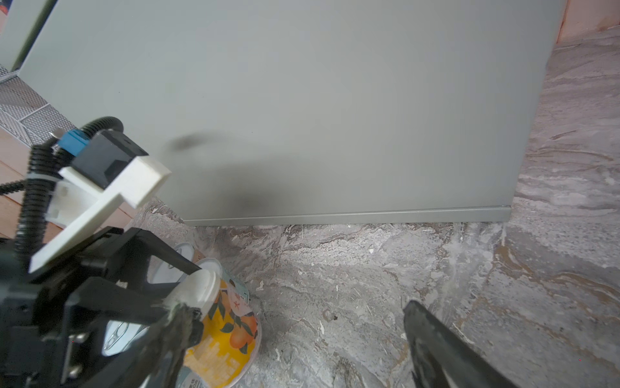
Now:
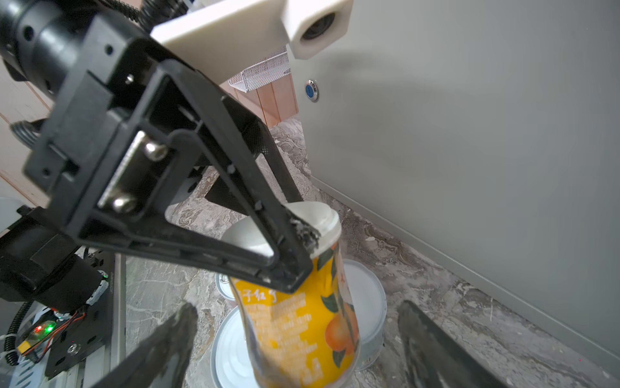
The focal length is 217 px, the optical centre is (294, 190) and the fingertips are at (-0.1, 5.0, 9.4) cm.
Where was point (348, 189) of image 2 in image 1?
[213, 214]
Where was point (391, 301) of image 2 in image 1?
[251, 269]
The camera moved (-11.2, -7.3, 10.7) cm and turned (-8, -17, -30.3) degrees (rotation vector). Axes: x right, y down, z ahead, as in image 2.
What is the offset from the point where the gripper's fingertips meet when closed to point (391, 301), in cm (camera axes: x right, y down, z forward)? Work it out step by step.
Same point in image 1: (251, 269)
Lens distortion: small
With the camera's turn undone = (251, 269) rotated by (8, 17, 30.3) degrees = (289, 221)
Parallax in x = 289 − 391 = -102 px
Pixels from centre = 289 − 294 = -5 px
Depth = (focal length × move right − pixels from centre × move ahead) ÷ parallax = (217 × (-11.2) − (-5) × 10.7) ÷ (-102) = (-2430.4 − (-53.5)) ÷ (-102) = -2376.9 ÷ (-102) = 23.3 cm
Right of the camera ≈ 10.5 cm
Down from the camera ≈ 11.2 cm
Offset = (right, down, depth) − fingertips = (10.5, 11.2, 23.3) − (-0.1, 5.0, 9.4) = (10.6, 6.2, 13.9) cm
Between the fingers? no
